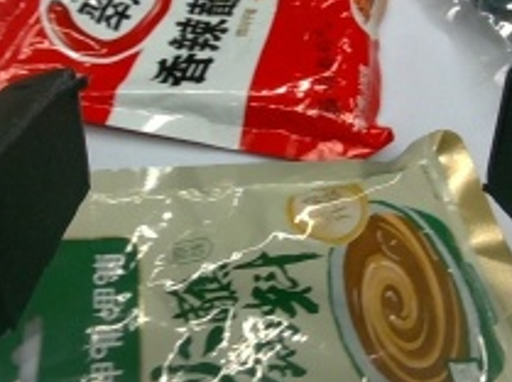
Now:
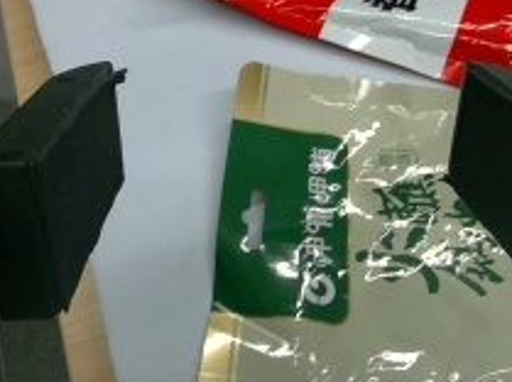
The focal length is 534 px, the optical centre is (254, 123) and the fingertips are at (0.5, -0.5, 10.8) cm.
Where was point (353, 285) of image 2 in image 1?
out of view
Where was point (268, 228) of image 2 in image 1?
[45, 364]
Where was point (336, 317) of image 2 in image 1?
out of view
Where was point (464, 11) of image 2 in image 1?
[253, 75]
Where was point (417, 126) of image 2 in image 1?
[212, 208]
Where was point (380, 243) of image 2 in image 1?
[177, 354]
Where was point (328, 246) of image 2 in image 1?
[118, 370]
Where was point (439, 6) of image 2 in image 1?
[230, 72]
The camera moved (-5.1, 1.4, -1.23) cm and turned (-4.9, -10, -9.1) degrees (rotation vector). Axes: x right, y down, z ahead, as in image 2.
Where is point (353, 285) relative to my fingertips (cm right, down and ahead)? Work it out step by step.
In image 1: out of view, so can't triangulate
Estimated depth ≈ 18.6 cm
Right of the camera = (x - centre x) × depth / focal length = (353 - 254) × 18.6 / 534 = 3.4 cm
Down from the camera = (y - centre y) × depth / focal length = (285 - 123) × 18.6 / 534 = 5.6 cm
From the fingertips = (right, down, depth) - fingertips = (3.4, 5.6, 18.6) - (0.5, -0.5, 10.8) = (2.9, 6.1, 7.8) cm
If I closed now, would that point be between the fingertips? no
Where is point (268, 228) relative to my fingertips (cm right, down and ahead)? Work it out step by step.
In image 1: (45, 364)
Lens distortion: small
Corrected for the turn = (45, 364) rotated by (4.9, 10, 9.1) degrees = (122, 274)
Disparity in x = 122 - 268 = -146 px
Pixels from centre = 122 - 254 = -132 px
Depth = (focal length × move right - pixels from centre × move ahead) / disparity = (534 × (-5.1) - (-132) × (-1.23)) / (-146) = (-2723.4 - 162.36) / (-146) = -2885.76 / (-146) = 19.8 cm
Right of the camera = (x - centre x) × depth / focal length = (268 - 254) × 19.8 / 534 = 0.5 cm
Down from the camera = (y - centre y) × depth / focal length = (228 - 123) × 19.8 / 534 = 3.9 cm
From the fingertips = (right, down, depth) - fingertips = (0.5, 3.9, 19.8) - (0.5, -0.5, 10.8) = (0.0, 4.4, 9.0) cm
If I closed now, would that point be between the fingertips? no
